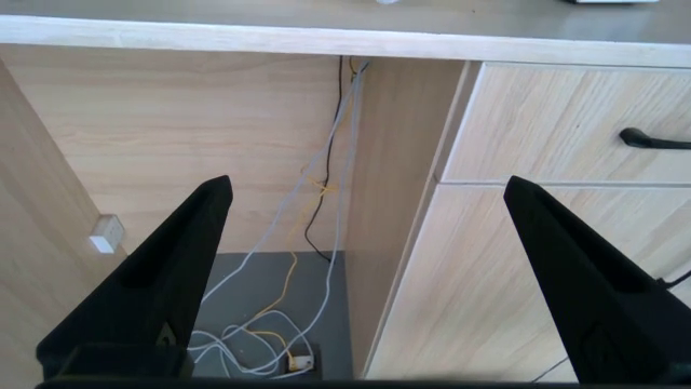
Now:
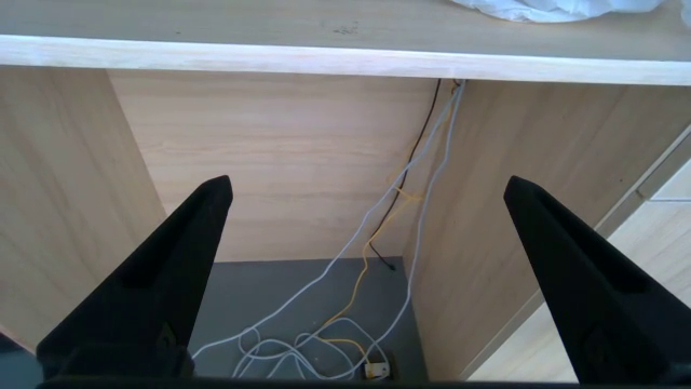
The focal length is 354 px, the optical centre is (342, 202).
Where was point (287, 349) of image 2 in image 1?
[212, 341]
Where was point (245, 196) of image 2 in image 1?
[170, 187]
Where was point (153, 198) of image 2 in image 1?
[75, 189]
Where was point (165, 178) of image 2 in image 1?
[86, 169]
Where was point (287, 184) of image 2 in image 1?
[210, 175]
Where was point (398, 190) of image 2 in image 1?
[324, 183]
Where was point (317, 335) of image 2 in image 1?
[246, 327]
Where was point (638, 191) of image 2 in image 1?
[435, 175]
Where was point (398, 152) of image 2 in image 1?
[317, 144]
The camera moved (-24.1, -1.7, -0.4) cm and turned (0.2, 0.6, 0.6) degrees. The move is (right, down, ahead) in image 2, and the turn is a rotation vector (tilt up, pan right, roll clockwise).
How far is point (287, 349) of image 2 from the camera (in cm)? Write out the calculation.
In image 1: (212, 341)
Lens distortion: small
With the camera's turn undone = (212, 341) rotated by (-0.2, -0.6, -0.6) degrees = (209, 344)
Parallax in x = 209 - 287 = -78 px
Pixels from centre = 209 - 342 = -133 px
Depth = (focal length · move right - pixels from centre · move ahead) / parallax = (354 · (-24.1) - (-133) · (-0.4)) / (-78) = (-8531.4 - 53.2) / (-78) = -8584.6 / (-78) = 110.1 cm
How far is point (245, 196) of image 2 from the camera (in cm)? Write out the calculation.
In image 1: (170, 187)
Lens distortion: small
With the camera's turn undone = (170, 187) rotated by (-0.2, -0.6, -0.6) degrees = (165, 190)
Parallax in x = 165 - 245 = -80 px
Pixels from centre = 165 - 342 = -177 px
Depth = (focal length · move right - pixels from centre · move ahead) / parallax = (354 · (-24.1) - (-177) · (-0.4)) / (-80) = (-8531.4 - 70.8) / (-80) = -8602.2 / (-80) = 107.5 cm
